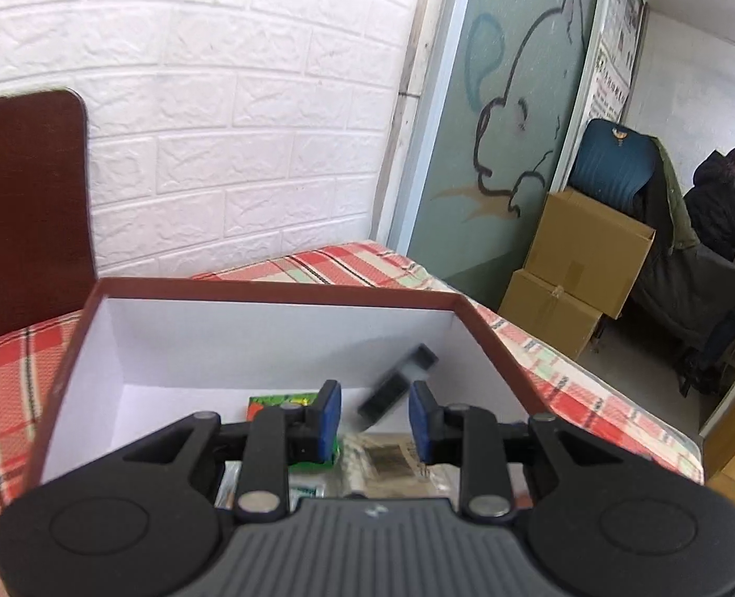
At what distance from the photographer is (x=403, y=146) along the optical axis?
625 millimetres

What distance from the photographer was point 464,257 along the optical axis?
1.00 meters

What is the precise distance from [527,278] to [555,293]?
9.9 cm

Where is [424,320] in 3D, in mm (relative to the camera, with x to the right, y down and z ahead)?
(46, 18, 312)

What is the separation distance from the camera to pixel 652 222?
1111mm

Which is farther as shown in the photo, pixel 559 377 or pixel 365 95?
pixel 365 95

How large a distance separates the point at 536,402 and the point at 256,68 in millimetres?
446

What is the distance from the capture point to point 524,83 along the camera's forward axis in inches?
32.06

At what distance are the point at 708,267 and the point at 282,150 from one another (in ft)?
4.75

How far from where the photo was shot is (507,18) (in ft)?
2.10

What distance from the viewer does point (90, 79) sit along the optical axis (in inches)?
10.29

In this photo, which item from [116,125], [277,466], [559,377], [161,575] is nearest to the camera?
[161,575]

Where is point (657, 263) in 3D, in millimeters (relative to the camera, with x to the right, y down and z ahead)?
(1068, -129, 1149)

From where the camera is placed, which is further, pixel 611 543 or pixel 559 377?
pixel 559 377

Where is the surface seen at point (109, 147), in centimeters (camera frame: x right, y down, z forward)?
(-26.3, -15.4, 31.4)

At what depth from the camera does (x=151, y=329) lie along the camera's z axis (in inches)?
9.68

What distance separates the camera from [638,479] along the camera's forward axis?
0.06 meters

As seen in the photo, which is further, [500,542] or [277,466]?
[277,466]

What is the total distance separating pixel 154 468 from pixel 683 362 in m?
1.90

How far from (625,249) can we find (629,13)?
1329 mm

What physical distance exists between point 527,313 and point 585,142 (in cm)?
70.4

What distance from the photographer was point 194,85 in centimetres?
35.0

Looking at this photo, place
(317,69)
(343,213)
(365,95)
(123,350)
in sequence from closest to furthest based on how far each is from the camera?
(123,350) < (317,69) < (365,95) < (343,213)
